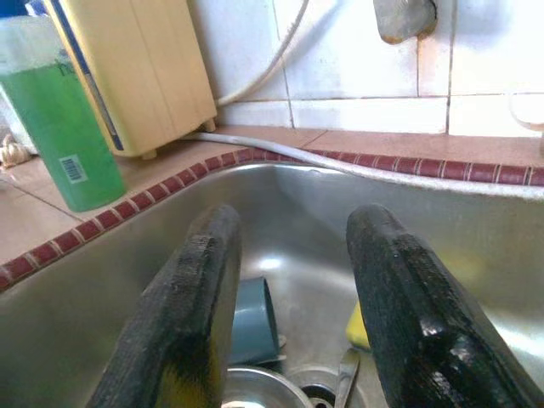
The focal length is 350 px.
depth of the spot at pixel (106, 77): 0.356 metres
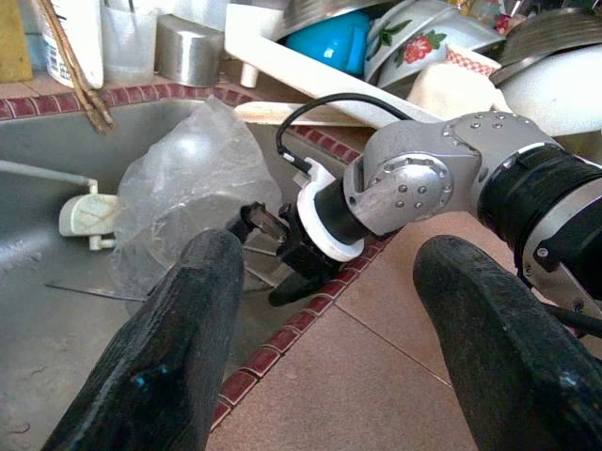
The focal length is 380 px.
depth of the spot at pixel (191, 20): 0.471 metres
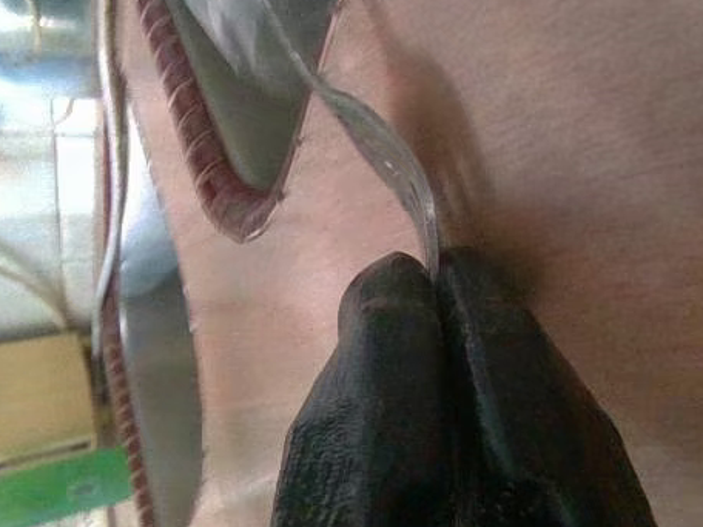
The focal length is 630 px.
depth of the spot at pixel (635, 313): 0.075 metres
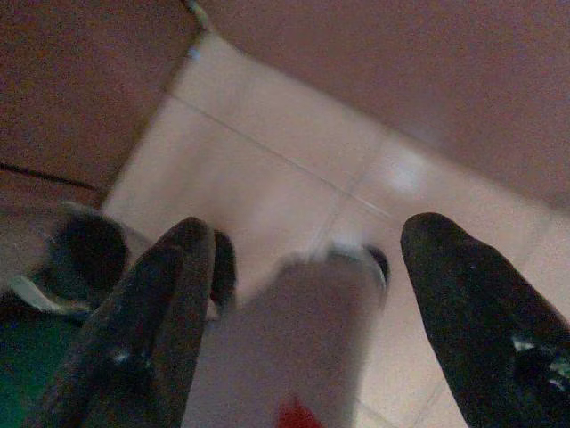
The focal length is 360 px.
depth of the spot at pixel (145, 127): 0.750 metres
